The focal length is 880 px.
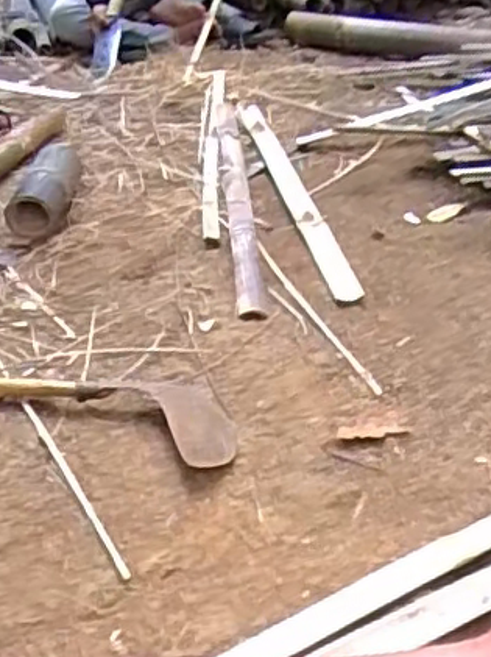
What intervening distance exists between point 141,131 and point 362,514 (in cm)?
126.4

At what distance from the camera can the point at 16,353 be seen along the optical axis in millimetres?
1314

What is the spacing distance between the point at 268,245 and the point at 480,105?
0.583 metres

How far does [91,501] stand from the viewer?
1.055 meters

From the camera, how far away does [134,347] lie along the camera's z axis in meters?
1.315

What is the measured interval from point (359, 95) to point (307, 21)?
58.4cm

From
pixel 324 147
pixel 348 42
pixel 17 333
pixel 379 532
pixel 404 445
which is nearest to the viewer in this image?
pixel 379 532

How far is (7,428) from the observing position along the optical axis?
1.168m

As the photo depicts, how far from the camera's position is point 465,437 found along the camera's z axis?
1.134 meters

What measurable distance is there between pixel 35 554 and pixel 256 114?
1.358 metres

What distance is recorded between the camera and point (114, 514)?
3.420 feet

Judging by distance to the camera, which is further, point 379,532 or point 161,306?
point 161,306

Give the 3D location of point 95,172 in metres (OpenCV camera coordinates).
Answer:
(-0.331, -0.344, 1.918)

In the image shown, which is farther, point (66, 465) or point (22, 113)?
point (22, 113)

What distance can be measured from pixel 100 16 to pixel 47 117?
576mm

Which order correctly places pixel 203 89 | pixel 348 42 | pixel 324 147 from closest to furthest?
pixel 324 147 → pixel 203 89 → pixel 348 42

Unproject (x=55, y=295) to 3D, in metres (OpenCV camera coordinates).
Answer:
(-0.317, -0.054, 1.456)

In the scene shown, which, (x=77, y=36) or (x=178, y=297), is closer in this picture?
(x=178, y=297)

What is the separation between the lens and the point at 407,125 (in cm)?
190.4

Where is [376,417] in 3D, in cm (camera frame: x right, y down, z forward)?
(16.7, 11.3, 117.4)

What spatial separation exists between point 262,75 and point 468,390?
1.376 meters

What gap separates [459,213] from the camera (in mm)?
1644

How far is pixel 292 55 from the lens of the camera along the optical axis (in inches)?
98.10
